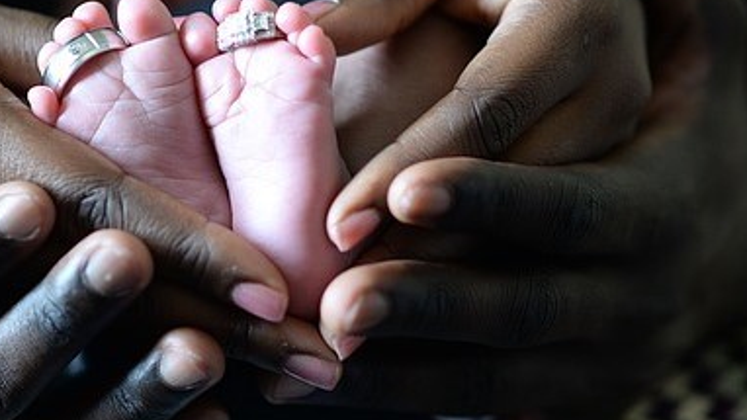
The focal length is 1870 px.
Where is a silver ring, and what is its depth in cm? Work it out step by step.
Pixel: (79, 55)
Edge pixels: (42, 81), (116, 32)
Span in pixels = sqrt((116 - 42)^2 + (81 - 32)^2) = 89 px
Actual span: about 2.0 cm
Depth = focal length * actual span / span in pixels = 1870 * 2.0 / 89 = 42.0 cm
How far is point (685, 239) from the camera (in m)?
0.480
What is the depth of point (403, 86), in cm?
45.8
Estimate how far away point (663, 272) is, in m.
0.479
